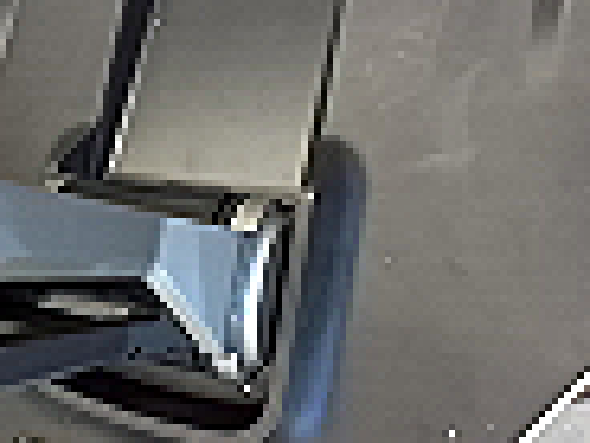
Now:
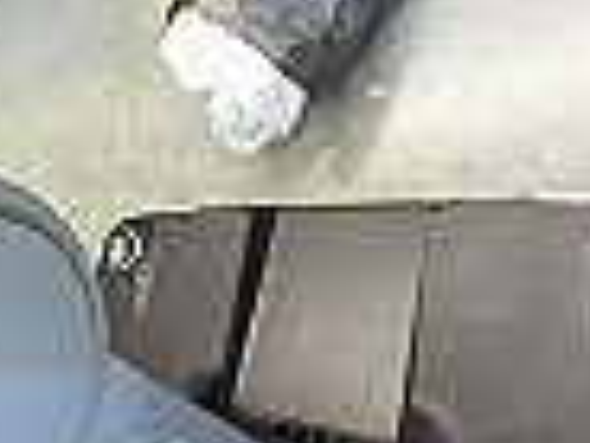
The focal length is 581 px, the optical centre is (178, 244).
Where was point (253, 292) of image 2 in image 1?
[137, 42]
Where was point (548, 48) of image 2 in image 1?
out of view
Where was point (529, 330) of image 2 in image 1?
[460, 42]
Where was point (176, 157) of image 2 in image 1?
out of view
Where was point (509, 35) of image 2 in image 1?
out of view
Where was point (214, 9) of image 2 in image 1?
out of view
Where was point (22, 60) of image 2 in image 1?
out of view
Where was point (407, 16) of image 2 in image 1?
out of view
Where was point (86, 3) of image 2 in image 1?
out of view
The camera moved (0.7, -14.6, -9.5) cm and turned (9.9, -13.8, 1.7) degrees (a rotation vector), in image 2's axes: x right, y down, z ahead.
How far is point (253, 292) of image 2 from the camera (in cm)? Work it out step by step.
In image 1: (137, 42)
Lens distortion: small
With the camera's turn undone = (137, 42) rotated by (-9.9, 13.8, -1.7) degrees = (273, 147)
Shift in y = 147 - 292 = -145 px
Pixels from centre = 147 - 244 = -97 px
Depth = (focal length * move down - pixels from centre * move ahead) / shift = (581 * (-14.6) - (-97) * (-9.5)) / (-145) = (-8482.6 - 921.5) / (-145) = -9404.1 / (-145) = 64.9 cm
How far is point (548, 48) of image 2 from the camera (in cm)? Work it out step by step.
In image 1: out of view, so can't triangulate
Depth by eye ~ 74.4 cm
